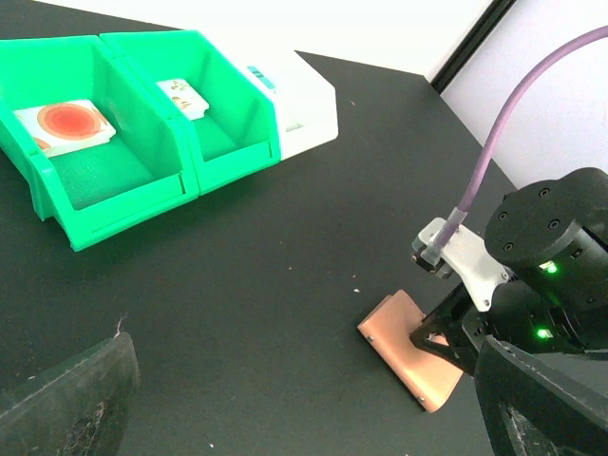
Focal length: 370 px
1. The point at x=122, y=107 is how far from the green trays at x=123, y=205?
Around 0.125 m, point to point.
2. From where the camera is, is the point at x=309, y=150 the more distant one compared to the point at x=295, y=269?
yep
3. Depth to the white tray at x=309, y=104, please.
0.524 m.
4. what's the real distance the point at x=194, y=69 to the white tray at x=309, y=104
That's roughly 0.159 m.
5. distance camera the green trays at x=123, y=205
Close to 0.306 m.
6. Tell me the distance from the viewpoint to the point at x=331, y=429.
Roughly 0.313 m from the viewpoint.
